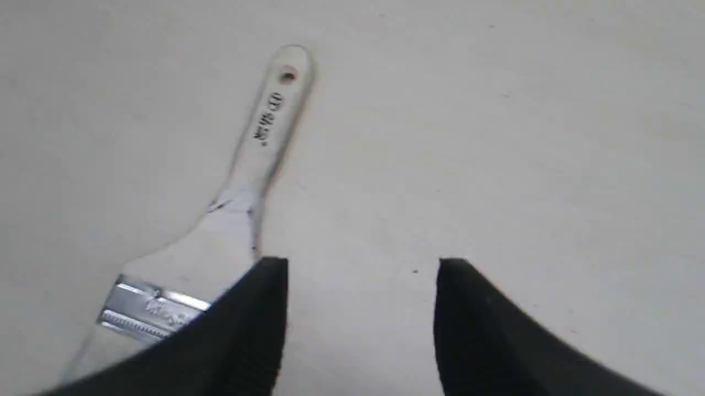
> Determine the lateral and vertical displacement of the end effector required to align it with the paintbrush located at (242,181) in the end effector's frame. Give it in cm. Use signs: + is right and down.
-6.9, 3.6
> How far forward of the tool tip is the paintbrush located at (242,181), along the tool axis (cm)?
16.8
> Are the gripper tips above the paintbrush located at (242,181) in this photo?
no
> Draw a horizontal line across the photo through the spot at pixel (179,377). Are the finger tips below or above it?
above
